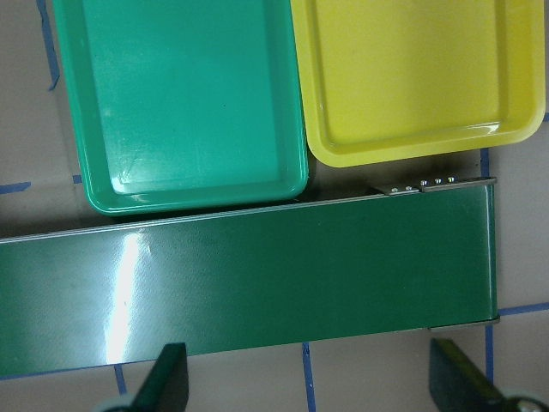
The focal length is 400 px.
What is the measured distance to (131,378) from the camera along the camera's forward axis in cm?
52.0

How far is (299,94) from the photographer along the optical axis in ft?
1.421

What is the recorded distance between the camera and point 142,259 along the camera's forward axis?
0.420 m

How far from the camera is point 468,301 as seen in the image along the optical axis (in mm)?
433

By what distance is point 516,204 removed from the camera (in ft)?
1.590

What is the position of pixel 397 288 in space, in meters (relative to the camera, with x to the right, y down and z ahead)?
(0.130, 0.089, 0.428)

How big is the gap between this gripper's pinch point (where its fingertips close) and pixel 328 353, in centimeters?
38.4

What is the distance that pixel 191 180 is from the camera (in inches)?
18.59

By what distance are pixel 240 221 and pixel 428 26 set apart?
0.985 ft

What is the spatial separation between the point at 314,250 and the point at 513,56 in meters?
0.309

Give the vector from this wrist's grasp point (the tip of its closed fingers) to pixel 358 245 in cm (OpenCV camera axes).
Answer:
(7.5, -1.6, 25.9)

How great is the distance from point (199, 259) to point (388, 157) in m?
0.233

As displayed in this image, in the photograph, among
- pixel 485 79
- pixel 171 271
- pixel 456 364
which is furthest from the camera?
pixel 485 79

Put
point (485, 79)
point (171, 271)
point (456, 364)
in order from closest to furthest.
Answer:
point (456, 364) < point (171, 271) < point (485, 79)

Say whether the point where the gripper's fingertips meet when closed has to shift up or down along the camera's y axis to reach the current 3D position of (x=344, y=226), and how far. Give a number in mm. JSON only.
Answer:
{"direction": "up", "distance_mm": 37}

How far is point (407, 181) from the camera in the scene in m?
0.479

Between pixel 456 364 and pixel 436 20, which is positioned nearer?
pixel 456 364

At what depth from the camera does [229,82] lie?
0.452 m

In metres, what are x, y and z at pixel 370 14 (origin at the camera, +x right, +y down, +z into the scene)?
(0.104, -0.212, 0.441)

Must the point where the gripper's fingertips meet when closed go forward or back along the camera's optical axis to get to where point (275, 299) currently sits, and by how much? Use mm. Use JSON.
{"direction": "forward", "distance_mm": 269}

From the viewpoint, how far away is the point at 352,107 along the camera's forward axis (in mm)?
459

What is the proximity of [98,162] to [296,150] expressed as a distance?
8.93 inches

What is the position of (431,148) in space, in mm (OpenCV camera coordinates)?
(171, -63, 440)

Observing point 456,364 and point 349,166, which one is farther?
point 349,166

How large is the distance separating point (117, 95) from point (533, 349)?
61.0cm

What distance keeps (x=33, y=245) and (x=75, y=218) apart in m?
0.074
